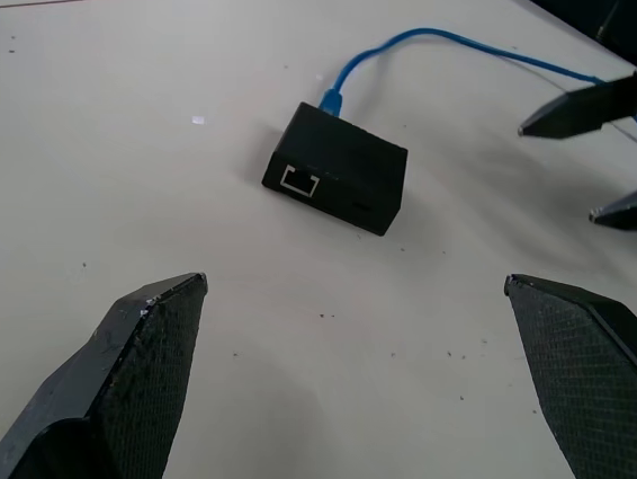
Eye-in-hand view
<question>Depth reading at the spot at pixel <278, 383>? Answer in mm. No need to be exact.</question>
<answer>128 mm</answer>
<question>Distance from camera: which is greater, the spot at pixel <459, 189> or the spot at pixel <304, 389>?</question>
<answer>the spot at pixel <459, 189></answer>
<question>Estimate how far from the lens the spot at pixel <82, 265> is. Answer in mm. No need to be exact.</question>
<answer>134 mm</answer>
<question>What's the camera's distance to the spot at pixel <543, 132>? Answer in mm. No need to be exact.</question>
<answer>257 mm</answer>
<question>Work out how far the spot at pixel <543, 132> is from the spot at pixel <304, 389>. Answer in mm. No need to be exact.</question>
<answer>212 mm</answer>
<question>Under 100 mm from the camera, the spot at pixel <226, 159>? Write 1 for yes and 0 for no.</question>
<answer>0</answer>
<question>Tell me how far into the scene the spot at pixel <478, 204> sits, measured from the camera. Answer in mm. No need to be exact.</question>
<answer>235 mm</answer>
<question>Kindly provide the distance between the spot at pixel <82, 265> and the spot at pixel <478, 204>. Answer in mm. No need to be exact.</question>
<answer>188 mm</answer>
